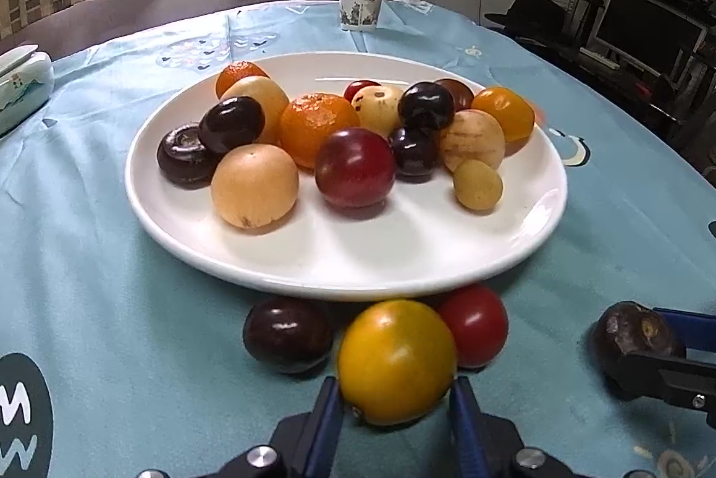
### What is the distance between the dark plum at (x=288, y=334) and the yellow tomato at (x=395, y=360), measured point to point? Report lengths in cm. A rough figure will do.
4cm

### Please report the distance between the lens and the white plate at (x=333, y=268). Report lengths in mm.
164mm

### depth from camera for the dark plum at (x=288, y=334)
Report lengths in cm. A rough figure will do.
12cm

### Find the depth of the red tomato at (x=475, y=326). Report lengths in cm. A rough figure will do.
13cm

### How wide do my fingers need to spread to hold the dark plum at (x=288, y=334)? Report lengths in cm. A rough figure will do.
3cm

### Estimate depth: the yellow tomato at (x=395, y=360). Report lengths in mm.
108mm

